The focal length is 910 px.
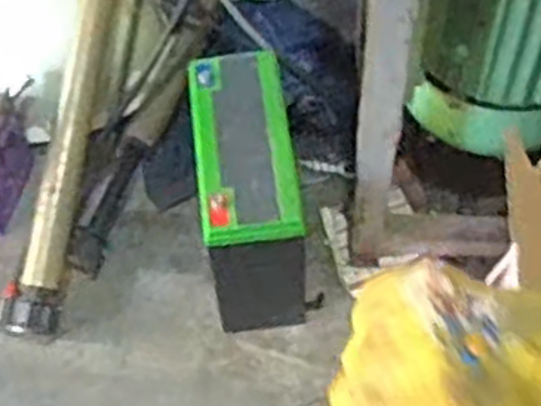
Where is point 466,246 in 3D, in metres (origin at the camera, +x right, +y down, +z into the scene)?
(0.175, 0.039, 0.816)

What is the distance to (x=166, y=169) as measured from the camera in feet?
2.941

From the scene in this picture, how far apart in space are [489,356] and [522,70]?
39.5cm

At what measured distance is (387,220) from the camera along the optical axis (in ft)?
2.691

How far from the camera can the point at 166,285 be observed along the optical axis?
2.745ft

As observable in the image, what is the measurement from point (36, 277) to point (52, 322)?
0.045 metres

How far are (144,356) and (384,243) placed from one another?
0.240 meters

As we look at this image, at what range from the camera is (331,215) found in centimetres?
87.5

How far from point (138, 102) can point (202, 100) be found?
0.178 metres

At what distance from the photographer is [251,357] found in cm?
80.2

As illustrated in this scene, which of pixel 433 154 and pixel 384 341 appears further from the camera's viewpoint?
pixel 433 154

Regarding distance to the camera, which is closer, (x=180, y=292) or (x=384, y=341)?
(x=384, y=341)

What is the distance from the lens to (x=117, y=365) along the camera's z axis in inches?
31.46

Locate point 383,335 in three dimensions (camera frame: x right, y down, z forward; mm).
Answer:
(45, 53, 362)

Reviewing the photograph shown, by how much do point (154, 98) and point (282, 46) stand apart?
0.139 m

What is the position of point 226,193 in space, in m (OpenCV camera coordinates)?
(-0.034, -0.007, 0.695)

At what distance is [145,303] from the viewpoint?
826 mm

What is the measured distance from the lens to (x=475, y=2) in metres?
0.661

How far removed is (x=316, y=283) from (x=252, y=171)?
0.187 metres

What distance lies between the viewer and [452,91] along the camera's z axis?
733mm
